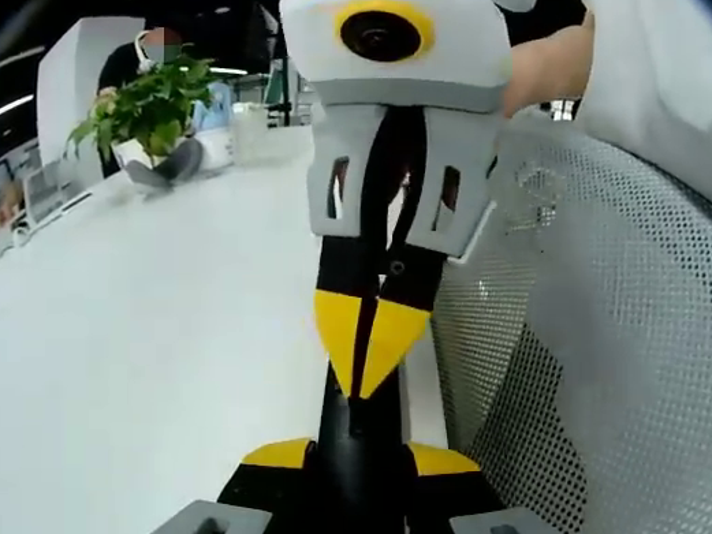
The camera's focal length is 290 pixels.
[request] Is the white table seen at 130,357 nearer to the camera than the black remote control seen at 356,500, or the other way round?
[reply] the black remote control
[request] Checking: how far is the spot at pixel 183,271 from my camera right now?
[reply] 24.1 cm
[request] Between the spot at pixel 278,93 and the spot at pixel 171,363, which is at greater depth?
[reply] the spot at pixel 278,93
[request] Which of these is closer to the viewer: the spot at pixel 283,175 or the spot at pixel 357,215?
[reply] the spot at pixel 357,215
